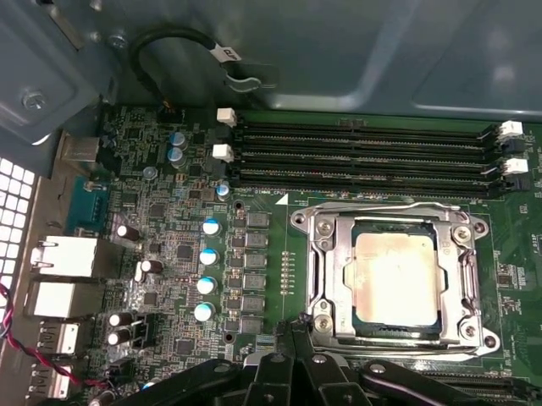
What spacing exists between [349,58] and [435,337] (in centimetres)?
13.6

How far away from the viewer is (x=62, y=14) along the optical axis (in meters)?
0.112

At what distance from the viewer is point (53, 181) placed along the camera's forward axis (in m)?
0.153

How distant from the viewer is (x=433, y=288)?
16.0 centimetres

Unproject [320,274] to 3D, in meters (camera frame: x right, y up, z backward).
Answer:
(0.025, -0.033, -0.165)

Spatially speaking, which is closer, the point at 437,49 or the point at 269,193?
the point at 437,49

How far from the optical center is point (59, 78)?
0.394ft

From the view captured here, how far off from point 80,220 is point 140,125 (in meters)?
0.062

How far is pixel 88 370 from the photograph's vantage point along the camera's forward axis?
0.524 feet

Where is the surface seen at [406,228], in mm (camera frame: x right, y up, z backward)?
(69, -11, -171)

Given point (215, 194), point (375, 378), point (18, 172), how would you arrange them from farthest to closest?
1. point (215, 194)
2. point (18, 172)
3. point (375, 378)

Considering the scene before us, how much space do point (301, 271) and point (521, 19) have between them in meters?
0.137

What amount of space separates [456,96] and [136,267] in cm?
18.7

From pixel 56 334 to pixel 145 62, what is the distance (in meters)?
0.131

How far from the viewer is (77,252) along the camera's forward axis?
14.4 centimetres

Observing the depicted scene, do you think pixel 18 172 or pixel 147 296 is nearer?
pixel 18 172

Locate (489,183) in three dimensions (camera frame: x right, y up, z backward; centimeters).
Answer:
(11.7, 1.3, -17.7)

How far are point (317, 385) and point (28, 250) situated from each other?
128 mm

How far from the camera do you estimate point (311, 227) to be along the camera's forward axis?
17.2cm

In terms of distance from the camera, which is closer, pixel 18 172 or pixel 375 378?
pixel 375 378

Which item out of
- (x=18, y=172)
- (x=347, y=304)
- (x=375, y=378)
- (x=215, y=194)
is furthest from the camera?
(x=215, y=194)

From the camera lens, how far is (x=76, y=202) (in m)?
0.168

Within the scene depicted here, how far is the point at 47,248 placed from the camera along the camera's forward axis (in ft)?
0.472
